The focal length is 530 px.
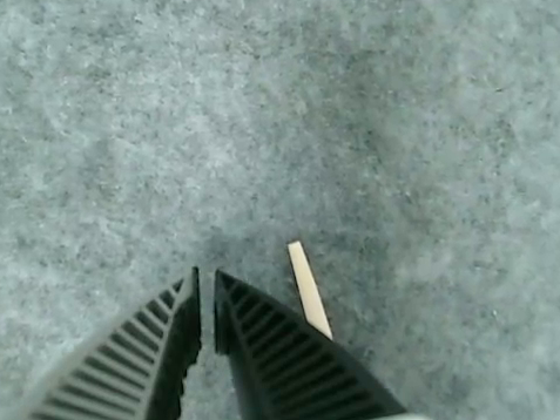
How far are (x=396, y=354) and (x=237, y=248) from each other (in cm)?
6.2

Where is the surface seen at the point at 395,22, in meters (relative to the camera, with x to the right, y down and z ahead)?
(0.038, -0.063, 0.180)

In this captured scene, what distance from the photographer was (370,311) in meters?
0.179

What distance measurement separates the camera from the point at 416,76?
0.180 metres

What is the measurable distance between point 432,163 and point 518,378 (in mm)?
75

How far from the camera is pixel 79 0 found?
17.3 centimetres

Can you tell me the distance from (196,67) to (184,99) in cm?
1.1

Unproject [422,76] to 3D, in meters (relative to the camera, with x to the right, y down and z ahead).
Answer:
(0.047, -0.044, 0.180)

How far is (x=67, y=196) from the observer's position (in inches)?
6.77

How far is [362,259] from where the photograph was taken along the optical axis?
17.9cm

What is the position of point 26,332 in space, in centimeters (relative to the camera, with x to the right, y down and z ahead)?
(-8.2, 4.0, 17.0)

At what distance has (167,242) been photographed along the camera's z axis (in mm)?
173

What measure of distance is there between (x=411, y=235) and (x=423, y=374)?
45 mm

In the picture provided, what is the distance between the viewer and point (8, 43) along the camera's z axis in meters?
0.171

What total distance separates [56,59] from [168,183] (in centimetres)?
5.6

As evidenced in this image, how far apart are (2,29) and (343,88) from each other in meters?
0.115

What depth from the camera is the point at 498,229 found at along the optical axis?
18.2 centimetres

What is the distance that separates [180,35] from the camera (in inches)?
6.89
